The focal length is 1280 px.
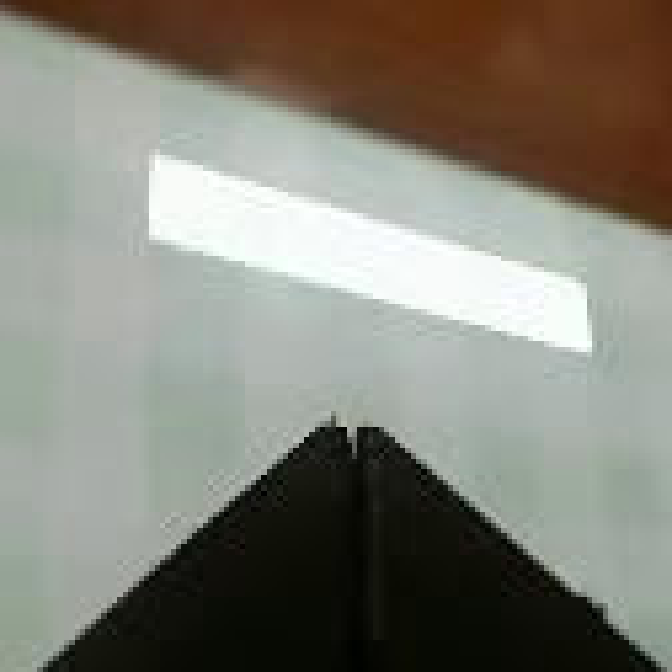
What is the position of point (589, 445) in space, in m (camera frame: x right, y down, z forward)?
(0.123, 0.053, 0.621)

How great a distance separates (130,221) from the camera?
53.5 cm

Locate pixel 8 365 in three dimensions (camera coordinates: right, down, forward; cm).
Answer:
(-12.1, 1.1, 47.8)

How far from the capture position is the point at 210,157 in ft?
1.878

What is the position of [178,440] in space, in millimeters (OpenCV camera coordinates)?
(-61, 40, 503)

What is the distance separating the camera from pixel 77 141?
0.537 meters

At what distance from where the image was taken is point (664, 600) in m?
0.604

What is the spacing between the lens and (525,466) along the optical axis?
1.944 feet

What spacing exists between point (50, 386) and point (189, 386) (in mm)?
58

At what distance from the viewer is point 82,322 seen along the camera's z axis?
1.648 ft

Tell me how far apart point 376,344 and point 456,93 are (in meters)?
0.180

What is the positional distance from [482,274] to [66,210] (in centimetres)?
21.4

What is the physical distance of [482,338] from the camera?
61.3cm

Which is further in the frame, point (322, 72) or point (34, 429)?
point (322, 72)

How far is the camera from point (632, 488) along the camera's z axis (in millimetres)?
623

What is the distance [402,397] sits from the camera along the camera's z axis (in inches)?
22.47

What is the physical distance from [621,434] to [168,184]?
0.842 ft

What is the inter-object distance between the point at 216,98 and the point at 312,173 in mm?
56

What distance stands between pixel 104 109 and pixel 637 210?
1.062ft
